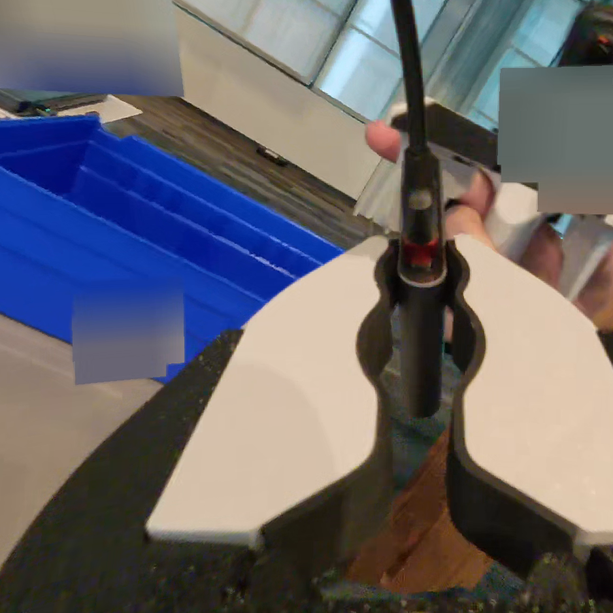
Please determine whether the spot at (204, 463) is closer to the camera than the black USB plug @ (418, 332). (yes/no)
yes
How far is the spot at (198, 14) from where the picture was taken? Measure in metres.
4.910 m
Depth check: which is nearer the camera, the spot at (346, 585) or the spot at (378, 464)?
the spot at (378, 464)
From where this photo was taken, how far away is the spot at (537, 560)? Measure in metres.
0.063 m
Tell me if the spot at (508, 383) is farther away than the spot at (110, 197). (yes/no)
no
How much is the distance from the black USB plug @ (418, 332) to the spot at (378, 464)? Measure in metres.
0.056 m
